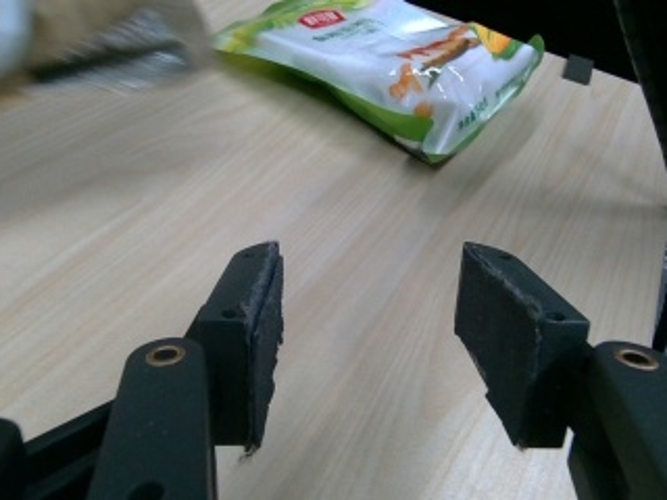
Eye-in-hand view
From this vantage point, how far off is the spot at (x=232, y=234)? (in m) Approximately 0.210 meters.
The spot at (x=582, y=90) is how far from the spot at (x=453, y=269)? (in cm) I'd say 23.2 centimeters.
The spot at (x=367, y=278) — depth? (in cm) Maybe 20.3 centimeters.
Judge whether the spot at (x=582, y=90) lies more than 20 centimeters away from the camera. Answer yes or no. Yes.
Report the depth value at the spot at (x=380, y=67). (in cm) About 25.3 centimeters.
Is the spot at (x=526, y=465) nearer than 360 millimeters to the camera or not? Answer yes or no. Yes.
